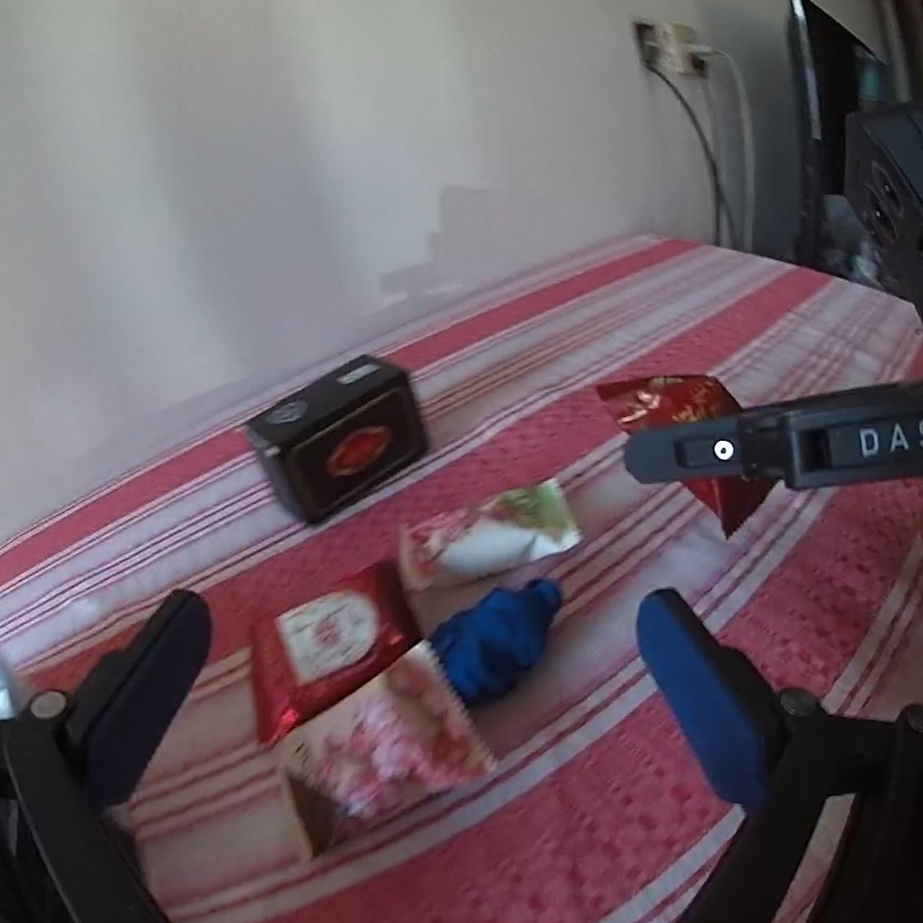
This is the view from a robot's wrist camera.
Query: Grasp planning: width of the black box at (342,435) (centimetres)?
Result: 9.4
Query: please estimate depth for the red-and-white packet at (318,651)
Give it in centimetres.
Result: 17.7
